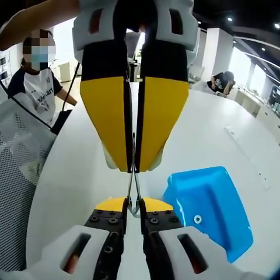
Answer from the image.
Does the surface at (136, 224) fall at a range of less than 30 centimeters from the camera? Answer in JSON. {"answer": true}
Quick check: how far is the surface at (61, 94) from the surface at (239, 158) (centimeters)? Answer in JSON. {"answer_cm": 108.8}
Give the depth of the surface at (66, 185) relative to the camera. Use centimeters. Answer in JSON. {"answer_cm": 18.7}
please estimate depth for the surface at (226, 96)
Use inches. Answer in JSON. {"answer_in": 67.6}
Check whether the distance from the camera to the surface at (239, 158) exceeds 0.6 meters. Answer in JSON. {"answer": false}
